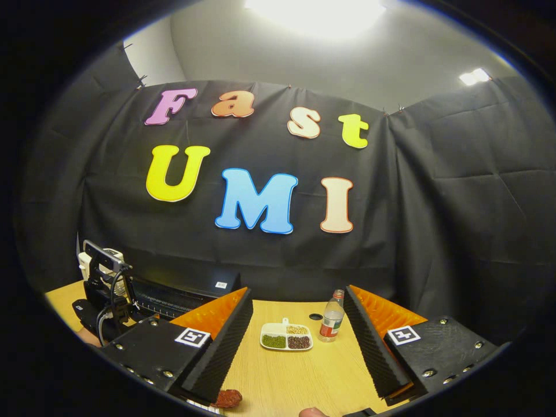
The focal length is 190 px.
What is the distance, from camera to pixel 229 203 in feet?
2.57

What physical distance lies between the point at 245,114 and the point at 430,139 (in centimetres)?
101.5

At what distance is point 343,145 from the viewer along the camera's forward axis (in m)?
0.90

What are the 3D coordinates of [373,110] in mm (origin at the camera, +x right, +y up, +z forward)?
(632, 774, 994)

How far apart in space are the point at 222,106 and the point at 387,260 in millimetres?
1269

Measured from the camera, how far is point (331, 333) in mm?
399

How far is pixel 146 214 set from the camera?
2.388 feet

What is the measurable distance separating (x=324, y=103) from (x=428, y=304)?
4.467 feet

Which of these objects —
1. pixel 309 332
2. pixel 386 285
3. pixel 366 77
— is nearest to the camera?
pixel 309 332

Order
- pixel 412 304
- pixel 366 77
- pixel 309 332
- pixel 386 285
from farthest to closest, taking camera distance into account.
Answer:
1. pixel 366 77
2. pixel 386 285
3. pixel 412 304
4. pixel 309 332

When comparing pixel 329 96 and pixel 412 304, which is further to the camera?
pixel 329 96

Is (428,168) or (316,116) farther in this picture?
(316,116)

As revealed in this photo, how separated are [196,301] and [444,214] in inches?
39.35

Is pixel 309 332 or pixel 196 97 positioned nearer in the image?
pixel 309 332

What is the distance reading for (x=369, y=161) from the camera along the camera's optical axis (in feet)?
2.96

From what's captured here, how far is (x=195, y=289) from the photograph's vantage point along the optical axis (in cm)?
39.7

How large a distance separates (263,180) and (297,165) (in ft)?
0.60

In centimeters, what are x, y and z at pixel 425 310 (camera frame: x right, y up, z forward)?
(65.9, -53.6, 52.2)

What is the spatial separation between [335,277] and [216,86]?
1361 millimetres

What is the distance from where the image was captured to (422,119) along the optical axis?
2.442 ft

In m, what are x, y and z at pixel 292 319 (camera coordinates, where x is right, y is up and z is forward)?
(0.040, -0.444, 0.549)

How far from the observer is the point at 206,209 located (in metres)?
0.77

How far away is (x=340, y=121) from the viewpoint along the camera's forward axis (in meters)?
0.93
